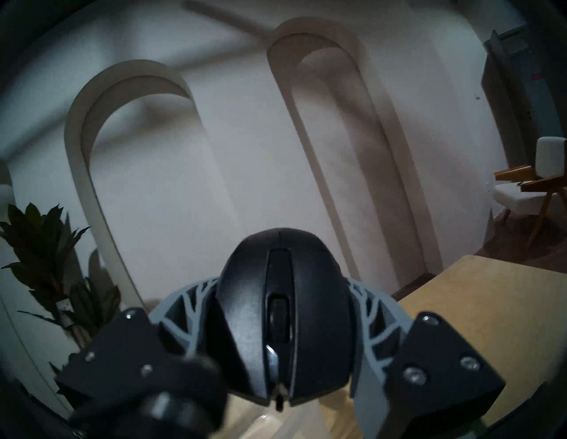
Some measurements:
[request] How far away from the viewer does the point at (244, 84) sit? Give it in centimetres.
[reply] I'd estimate 121.7 centimetres.
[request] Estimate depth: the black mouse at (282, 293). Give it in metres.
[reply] It's roughly 0.084 metres from the lens.
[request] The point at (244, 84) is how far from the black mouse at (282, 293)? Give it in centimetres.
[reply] They're about 142.0 centimetres apart.
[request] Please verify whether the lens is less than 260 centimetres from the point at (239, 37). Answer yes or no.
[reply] yes
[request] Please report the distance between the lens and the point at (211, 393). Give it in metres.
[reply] Depth: 0.050 metres.
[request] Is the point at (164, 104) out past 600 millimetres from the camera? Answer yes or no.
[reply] yes
